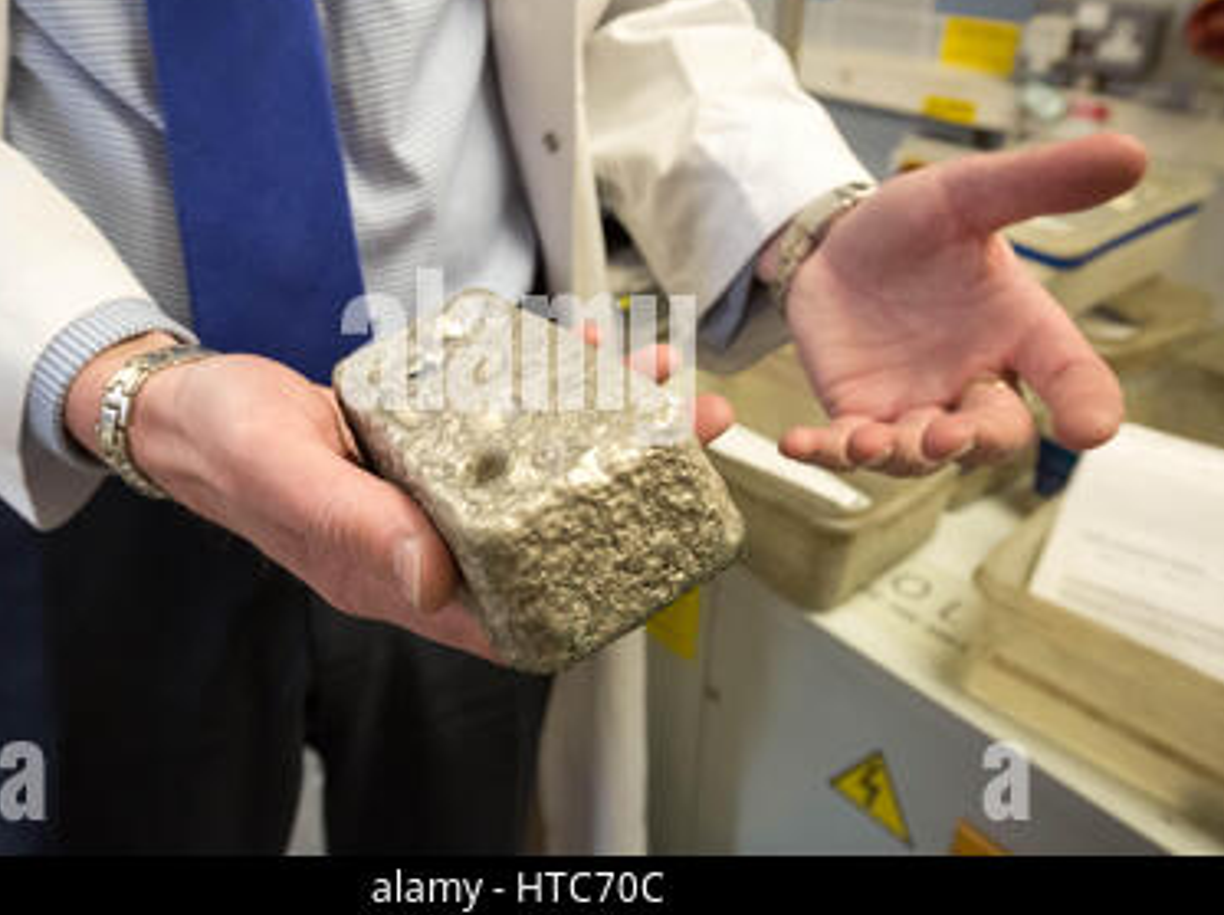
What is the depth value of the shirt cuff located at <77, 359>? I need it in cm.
approx. 38.8 cm

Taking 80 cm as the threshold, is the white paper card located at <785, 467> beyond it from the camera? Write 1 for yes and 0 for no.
0

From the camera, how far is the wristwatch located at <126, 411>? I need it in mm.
approx. 377 mm

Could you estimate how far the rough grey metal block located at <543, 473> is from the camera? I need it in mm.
approx. 342 mm

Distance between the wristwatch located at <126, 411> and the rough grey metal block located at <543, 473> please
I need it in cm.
approx. 14.6 cm

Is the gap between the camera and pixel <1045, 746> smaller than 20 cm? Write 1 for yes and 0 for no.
0

